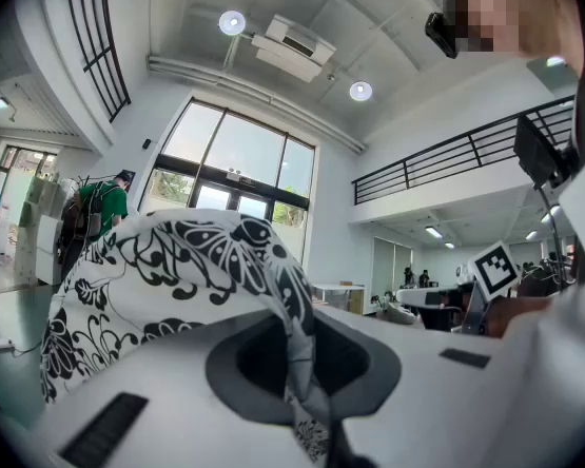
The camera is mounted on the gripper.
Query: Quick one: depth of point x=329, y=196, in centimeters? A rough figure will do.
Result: The camera is 373 centimeters from point x=329, y=196.
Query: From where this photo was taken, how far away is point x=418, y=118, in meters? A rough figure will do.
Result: Depth: 2.50 meters.
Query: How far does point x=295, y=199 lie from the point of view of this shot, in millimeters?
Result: Depth: 3597 millimeters.
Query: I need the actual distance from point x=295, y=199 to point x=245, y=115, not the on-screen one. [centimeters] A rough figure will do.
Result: I'd say 241 centimeters.
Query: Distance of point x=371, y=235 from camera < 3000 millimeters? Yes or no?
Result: no
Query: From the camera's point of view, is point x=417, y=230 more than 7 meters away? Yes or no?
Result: no
